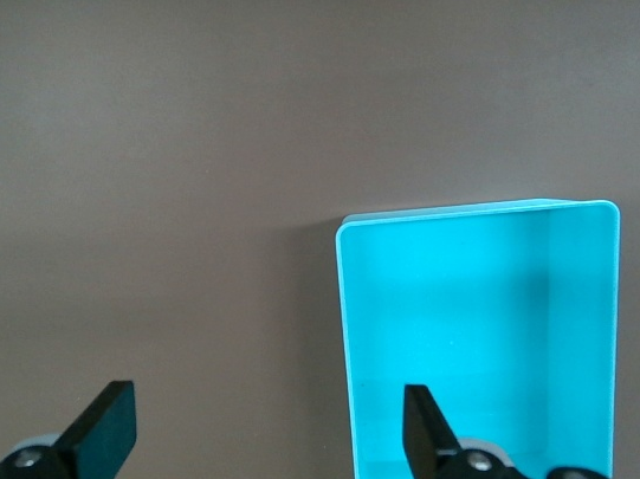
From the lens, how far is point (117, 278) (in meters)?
0.50

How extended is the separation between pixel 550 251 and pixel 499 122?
0.487 feet

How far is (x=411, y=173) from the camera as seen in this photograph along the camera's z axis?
481 mm

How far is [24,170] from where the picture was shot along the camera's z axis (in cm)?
48.0

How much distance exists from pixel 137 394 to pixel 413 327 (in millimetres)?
330

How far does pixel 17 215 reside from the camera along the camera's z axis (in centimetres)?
49.0

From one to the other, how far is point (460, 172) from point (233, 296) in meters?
0.28

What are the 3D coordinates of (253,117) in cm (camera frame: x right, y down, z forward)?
(-6.9, -12.6, 46.9)

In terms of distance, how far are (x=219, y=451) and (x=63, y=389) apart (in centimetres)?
19.9

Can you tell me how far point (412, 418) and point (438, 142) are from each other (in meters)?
0.38

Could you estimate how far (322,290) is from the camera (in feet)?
1.66

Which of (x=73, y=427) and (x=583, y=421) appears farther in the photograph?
(x=583, y=421)

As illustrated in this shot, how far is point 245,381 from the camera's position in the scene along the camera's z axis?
1.738 ft

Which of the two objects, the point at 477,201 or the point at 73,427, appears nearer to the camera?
the point at 73,427

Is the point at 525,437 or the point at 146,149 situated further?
the point at 525,437

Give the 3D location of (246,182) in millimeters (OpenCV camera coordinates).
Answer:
(-78, -60, 483)

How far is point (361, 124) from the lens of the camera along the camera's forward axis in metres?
0.47

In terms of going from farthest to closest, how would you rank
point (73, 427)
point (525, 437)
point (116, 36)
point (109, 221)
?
point (525, 437) > point (109, 221) > point (116, 36) > point (73, 427)

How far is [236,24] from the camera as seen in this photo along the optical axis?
17.73 inches

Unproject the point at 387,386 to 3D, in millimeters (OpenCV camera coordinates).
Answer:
(77, 168, 530)

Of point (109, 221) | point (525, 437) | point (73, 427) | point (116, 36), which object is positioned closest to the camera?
point (73, 427)

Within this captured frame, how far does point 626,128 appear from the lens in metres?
0.47

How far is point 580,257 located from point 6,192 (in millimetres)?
595
